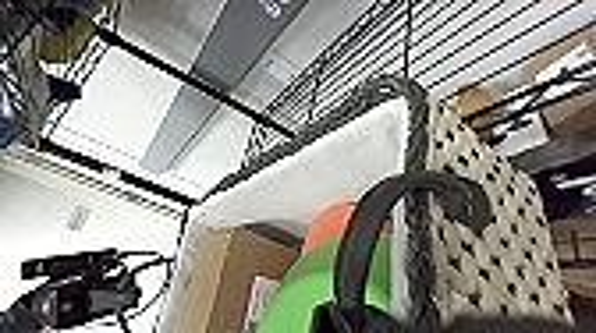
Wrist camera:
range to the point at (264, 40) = 27in.
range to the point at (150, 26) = 31in.
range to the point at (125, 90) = 41in.
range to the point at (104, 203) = 103in.
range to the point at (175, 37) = 32in.
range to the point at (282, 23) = 25in.
